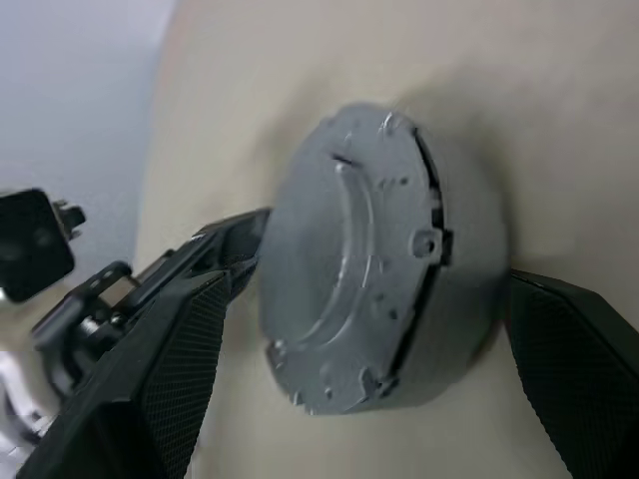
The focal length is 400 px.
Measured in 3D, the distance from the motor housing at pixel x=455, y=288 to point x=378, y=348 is 2.1 cm.
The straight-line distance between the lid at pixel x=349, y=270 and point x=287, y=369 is 4.5 cm.
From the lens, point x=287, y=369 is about 11.8 cm away.
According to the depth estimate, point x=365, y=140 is 9.8 cm from the camera.
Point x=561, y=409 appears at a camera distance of 7.3 cm.
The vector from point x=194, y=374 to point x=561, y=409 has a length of 6.9 cm.
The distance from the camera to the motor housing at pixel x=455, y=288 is 8.5 cm.
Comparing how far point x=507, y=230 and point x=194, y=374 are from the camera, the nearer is point x=194, y=374.
